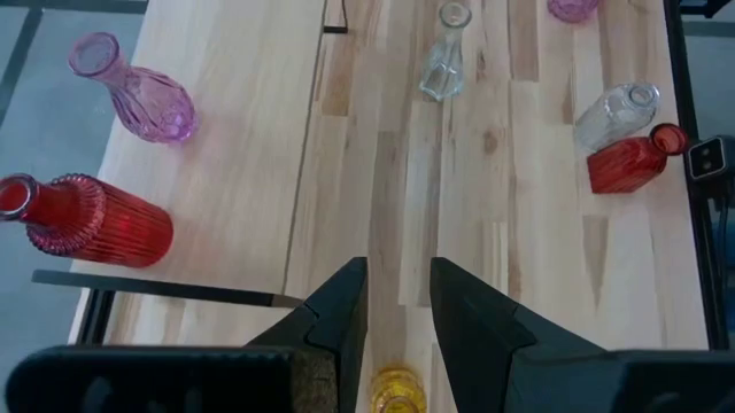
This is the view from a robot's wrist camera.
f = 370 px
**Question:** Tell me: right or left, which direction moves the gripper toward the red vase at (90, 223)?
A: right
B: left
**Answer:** B

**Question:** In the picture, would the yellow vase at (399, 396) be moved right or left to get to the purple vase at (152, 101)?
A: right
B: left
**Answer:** B

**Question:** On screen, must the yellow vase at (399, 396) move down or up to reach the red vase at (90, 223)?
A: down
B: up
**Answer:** B

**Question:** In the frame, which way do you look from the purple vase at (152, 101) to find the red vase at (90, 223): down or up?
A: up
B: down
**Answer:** B

